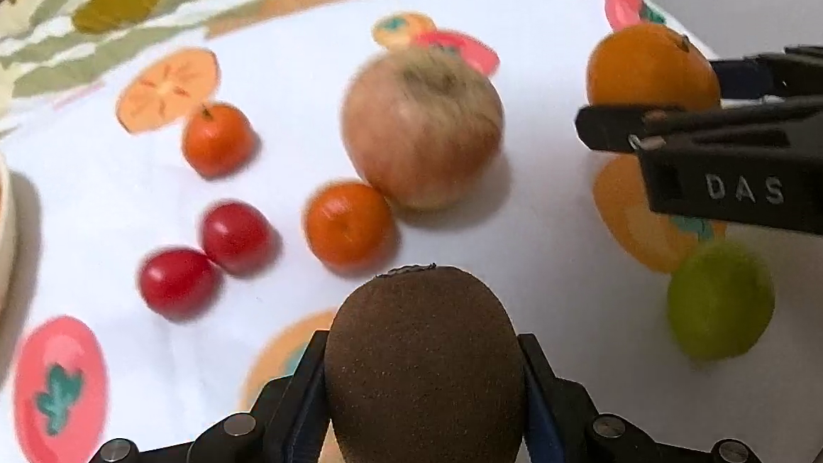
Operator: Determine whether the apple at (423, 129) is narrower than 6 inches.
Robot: Yes.
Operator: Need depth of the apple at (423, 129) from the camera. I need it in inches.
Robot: Depth: 6.1 inches.
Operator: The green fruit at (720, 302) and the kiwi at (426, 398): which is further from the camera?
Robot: Looks like the green fruit.
